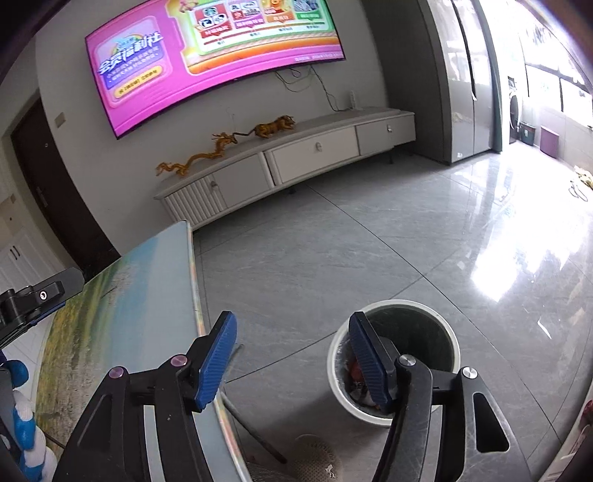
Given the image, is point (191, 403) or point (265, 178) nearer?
point (191, 403)

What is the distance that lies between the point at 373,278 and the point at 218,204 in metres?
0.879

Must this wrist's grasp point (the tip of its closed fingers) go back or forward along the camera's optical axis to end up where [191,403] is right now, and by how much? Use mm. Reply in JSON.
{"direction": "back", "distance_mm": 69}

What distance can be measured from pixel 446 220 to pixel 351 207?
0.504 meters

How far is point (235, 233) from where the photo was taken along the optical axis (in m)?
1.265

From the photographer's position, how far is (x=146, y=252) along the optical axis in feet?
1.460

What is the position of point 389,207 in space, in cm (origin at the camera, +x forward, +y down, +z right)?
(109.4, -26.3, 50.1)

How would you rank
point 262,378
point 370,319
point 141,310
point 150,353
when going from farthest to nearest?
1. point 262,378
2. point 370,319
3. point 141,310
4. point 150,353

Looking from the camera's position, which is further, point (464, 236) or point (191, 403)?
point (464, 236)

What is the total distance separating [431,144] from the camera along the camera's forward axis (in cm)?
130.4

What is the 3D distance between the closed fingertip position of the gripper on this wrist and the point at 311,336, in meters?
0.617

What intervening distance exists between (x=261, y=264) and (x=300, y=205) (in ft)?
1.569

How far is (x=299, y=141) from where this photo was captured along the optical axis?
1.156 m

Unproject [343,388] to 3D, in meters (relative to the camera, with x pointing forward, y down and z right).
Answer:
(0.343, 0.224, 0.088)

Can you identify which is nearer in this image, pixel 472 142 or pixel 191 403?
pixel 191 403

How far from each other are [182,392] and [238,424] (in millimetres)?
653

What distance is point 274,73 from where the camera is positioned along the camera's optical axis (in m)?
1.087

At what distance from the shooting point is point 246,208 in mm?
1441

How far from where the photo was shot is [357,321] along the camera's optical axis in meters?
0.101

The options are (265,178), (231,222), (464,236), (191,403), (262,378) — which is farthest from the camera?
(231,222)

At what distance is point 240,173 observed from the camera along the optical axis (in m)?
1.135

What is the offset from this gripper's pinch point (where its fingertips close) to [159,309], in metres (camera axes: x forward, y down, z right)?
(0.173, 0.042, -0.206)

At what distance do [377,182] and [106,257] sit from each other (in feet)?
6.979

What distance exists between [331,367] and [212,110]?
1.396 meters

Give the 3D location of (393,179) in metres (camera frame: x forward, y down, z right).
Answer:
(1.296, -0.504, 0.638)

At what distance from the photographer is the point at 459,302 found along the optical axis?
24.64 inches

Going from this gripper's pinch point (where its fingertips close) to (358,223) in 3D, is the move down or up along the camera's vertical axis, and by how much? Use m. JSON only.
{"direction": "up", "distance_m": 0.202}
